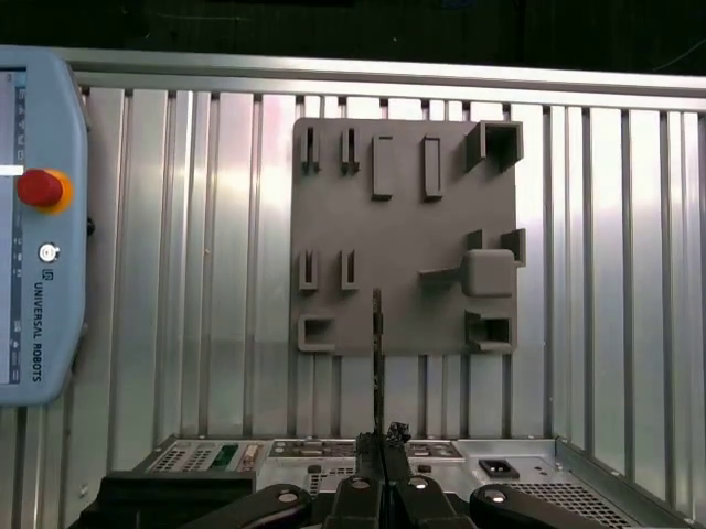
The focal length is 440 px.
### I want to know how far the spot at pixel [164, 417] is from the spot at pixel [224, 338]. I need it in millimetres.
Approx. 87 mm

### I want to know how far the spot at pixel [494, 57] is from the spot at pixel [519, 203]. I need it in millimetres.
Approx. 1061 mm

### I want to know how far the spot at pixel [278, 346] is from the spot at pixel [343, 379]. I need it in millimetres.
Approx. 66 mm

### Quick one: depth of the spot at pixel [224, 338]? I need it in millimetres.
Approx. 395 mm

